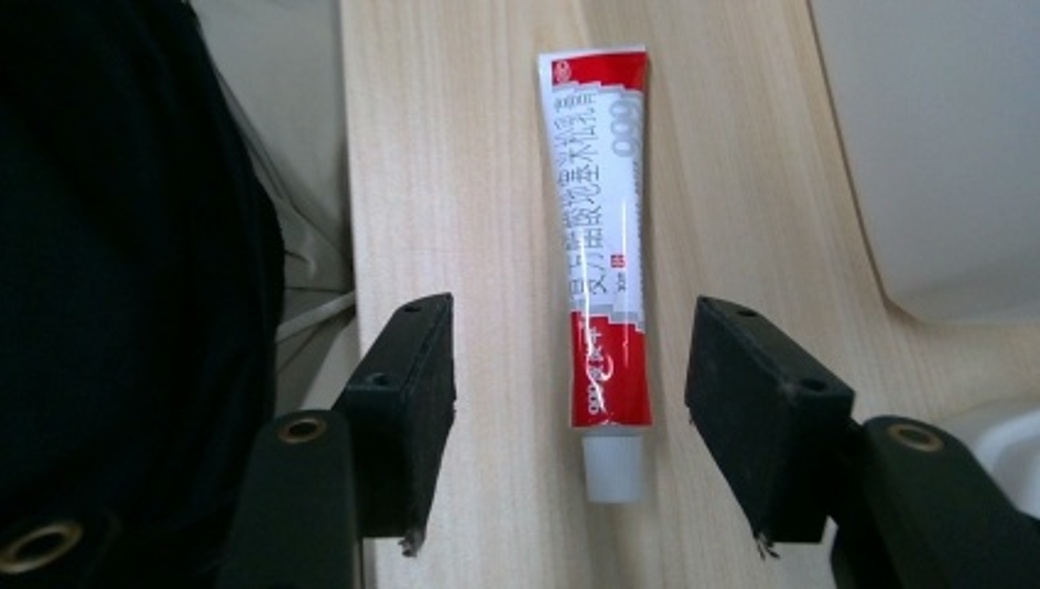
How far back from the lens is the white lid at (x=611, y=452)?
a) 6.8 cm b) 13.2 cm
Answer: b) 13.2 cm
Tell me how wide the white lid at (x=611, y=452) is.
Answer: 1.3 cm.
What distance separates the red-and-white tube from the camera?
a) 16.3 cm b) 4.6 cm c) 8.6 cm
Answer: a) 16.3 cm
